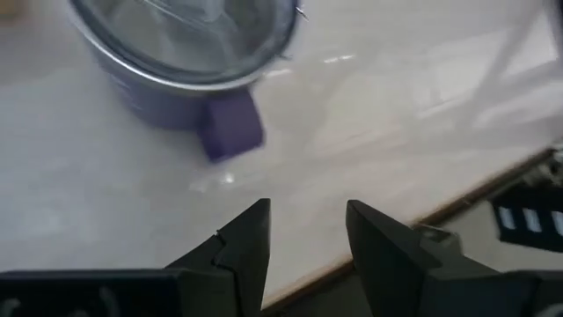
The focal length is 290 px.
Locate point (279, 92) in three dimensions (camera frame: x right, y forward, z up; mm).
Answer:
(-4, 269, 65)

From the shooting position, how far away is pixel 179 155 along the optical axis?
0.764 feet

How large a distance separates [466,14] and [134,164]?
0.44 metres

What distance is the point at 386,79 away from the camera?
32.1 centimetres

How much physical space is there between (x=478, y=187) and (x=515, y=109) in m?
0.15

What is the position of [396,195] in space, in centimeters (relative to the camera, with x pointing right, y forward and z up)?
(12.8, 32.4, -4.0)

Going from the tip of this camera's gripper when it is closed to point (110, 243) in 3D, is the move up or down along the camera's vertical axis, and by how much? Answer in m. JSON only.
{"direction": "down", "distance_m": 0.043}

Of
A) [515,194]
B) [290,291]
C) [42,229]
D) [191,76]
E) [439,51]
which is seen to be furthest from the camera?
[515,194]

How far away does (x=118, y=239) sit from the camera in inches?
8.47

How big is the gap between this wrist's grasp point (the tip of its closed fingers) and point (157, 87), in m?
0.09

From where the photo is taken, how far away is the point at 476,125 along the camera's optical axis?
38.0 cm

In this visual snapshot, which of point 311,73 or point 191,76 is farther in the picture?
point 311,73

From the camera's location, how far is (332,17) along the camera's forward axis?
293mm

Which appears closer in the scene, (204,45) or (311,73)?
(204,45)

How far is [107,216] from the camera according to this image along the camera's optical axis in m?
0.21

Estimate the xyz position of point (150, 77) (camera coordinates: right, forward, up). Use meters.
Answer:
(-0.061, 0.129, 0.038)

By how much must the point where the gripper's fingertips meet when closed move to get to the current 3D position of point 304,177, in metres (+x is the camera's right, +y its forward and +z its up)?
(0.010, 0.170, 0.003)

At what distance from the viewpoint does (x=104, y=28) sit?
12.7 cm

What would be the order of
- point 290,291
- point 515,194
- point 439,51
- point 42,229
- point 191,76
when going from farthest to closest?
point 515,194 → point 439,51 → point 290,291 → point 42,229 → point 191,76

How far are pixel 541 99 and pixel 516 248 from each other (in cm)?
32.5

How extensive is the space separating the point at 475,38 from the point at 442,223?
0.855 ft

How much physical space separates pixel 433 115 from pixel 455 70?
0.248 feet

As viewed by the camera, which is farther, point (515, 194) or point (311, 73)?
point (515, 194)

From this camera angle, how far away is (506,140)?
40.1cm

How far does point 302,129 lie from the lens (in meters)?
0.28

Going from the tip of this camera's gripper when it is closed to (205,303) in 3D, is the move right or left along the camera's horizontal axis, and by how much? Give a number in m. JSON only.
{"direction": "left", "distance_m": 0.022}
